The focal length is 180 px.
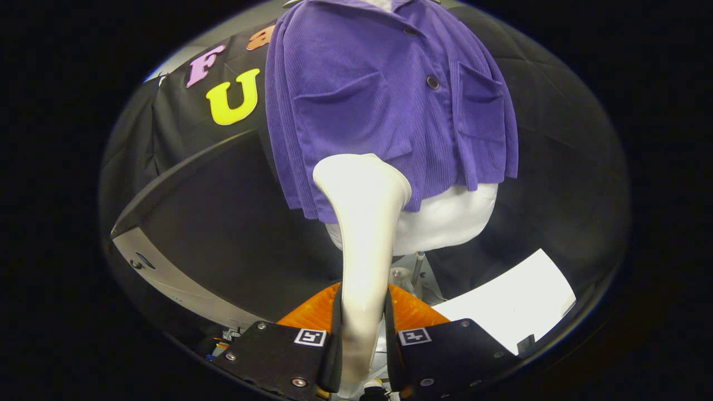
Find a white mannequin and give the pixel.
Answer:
[445, 217]

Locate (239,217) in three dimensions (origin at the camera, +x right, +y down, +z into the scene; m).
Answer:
(-0.158, 0.014, 0.199)

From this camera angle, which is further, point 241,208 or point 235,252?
point 241,208

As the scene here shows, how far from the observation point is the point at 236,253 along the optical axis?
0.175m

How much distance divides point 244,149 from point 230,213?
0.125 meters

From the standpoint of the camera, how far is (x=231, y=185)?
189 mm

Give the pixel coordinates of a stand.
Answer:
(414, 267)

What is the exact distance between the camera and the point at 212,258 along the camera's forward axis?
128mm

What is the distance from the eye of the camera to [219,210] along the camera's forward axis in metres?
0.157

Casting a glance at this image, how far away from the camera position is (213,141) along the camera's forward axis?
608 mm

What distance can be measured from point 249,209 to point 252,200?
0.061 feet

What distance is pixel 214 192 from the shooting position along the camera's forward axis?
15.1cm

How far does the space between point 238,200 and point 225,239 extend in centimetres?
6.9

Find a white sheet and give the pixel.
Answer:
[512,301]

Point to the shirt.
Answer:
(384,100)

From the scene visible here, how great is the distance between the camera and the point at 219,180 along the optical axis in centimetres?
16.4

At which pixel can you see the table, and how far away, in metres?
[223, 245], 0.152 metres

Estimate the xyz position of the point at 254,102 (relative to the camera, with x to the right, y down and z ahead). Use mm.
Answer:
(-486, -550, 584)

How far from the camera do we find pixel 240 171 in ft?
0.709

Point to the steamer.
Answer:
[362,234]
